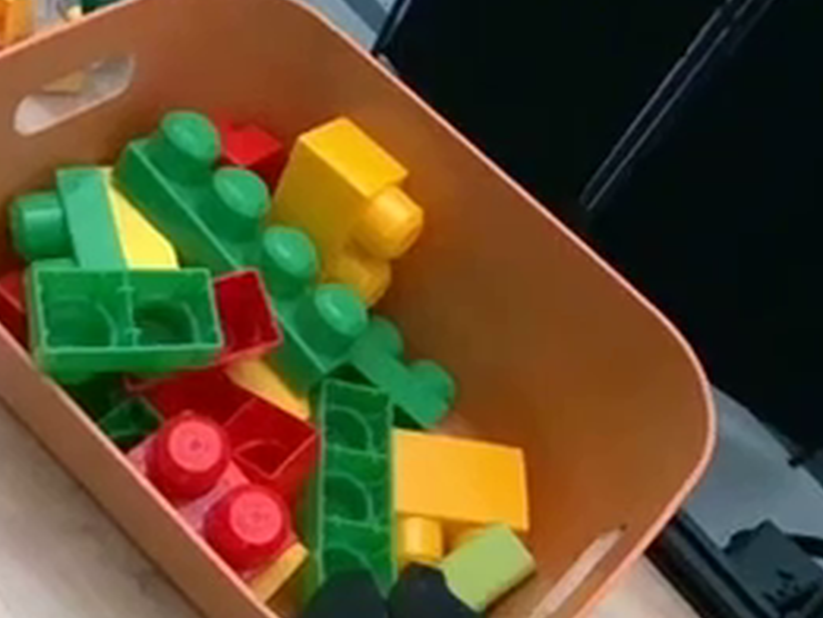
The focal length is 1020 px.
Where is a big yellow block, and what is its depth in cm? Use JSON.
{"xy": [342, 200], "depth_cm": 41.5}
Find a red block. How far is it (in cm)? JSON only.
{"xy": [253, 149], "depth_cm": 44.6}
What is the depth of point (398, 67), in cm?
186.3
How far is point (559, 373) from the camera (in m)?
0.418
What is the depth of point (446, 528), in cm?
42.1
